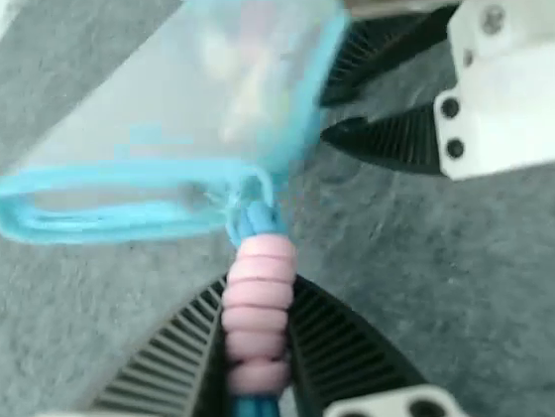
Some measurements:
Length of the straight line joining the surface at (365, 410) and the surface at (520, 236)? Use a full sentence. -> Measured in 3D, the distance from the surface at (365, 410) to the surface at (520, 236) is 18.1 centimetres.
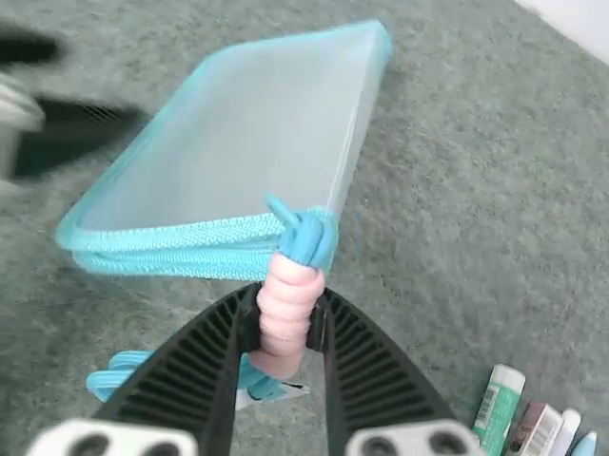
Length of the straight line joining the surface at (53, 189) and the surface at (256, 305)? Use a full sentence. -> Measured in 3D, the distance from the surface at (53, 189) to the surface at (256, 305) is 22.5 centimetres.
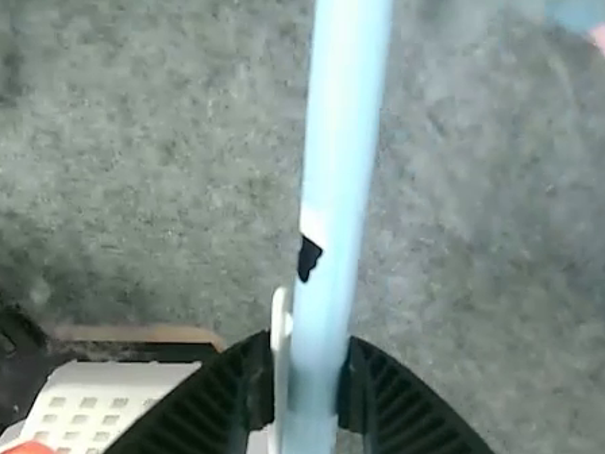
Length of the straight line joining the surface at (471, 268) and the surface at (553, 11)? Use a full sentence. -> Measured in 3D, the distance from the surface at (471, 268) to the surface at (553, 11) is 8.3 centimetres.
